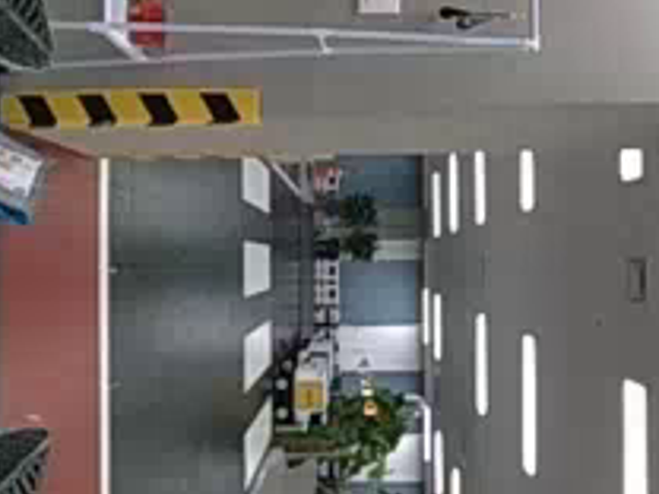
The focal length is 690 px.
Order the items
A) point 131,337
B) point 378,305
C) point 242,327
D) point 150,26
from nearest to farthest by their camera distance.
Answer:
point 150,26 → point 131,337 → point 242,327 → point 378,305

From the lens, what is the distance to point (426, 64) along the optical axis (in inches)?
79.51

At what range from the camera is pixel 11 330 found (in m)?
2.219

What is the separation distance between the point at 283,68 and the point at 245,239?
4.804 m

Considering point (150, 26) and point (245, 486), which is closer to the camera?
point (150, 26)

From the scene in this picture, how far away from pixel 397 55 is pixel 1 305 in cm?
145.2

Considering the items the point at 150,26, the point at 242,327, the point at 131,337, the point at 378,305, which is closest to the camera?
the point at 150,26

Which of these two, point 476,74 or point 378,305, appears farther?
point 378,305

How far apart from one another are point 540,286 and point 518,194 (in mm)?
1134

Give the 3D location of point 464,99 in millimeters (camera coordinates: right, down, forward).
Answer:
(394, -432, 2011)

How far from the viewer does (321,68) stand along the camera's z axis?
80.13 inches

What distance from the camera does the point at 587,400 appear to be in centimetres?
476.8

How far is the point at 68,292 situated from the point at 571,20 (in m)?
2.033

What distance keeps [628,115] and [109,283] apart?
222.9 centimetres

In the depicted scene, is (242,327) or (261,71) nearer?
(261,71)

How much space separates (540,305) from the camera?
5.990 meters

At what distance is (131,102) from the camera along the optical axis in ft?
6.797

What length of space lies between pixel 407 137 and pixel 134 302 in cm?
176.6

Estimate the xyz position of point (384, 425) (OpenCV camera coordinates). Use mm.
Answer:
(743, 2398, 9197)

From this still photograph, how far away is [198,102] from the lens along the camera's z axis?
2.066m

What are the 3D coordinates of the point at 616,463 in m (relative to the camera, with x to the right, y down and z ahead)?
(1.781, 1.349, 4.249)

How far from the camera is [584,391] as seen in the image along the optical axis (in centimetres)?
486.8

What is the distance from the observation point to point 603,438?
4.449m
